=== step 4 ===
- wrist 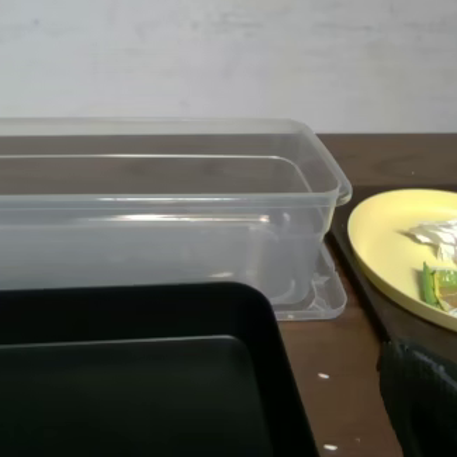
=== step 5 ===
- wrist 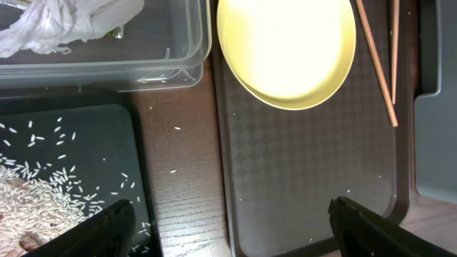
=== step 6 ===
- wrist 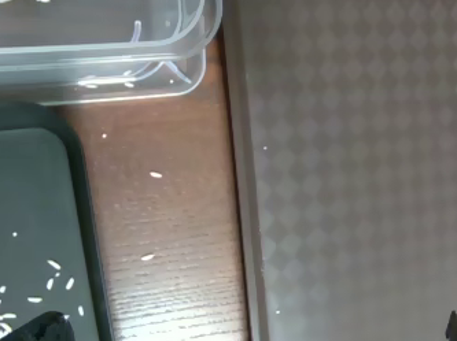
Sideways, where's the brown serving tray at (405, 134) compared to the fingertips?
right 4.0 in

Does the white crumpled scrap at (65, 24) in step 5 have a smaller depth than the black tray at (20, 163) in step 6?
yes

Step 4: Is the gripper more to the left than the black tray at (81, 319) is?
no

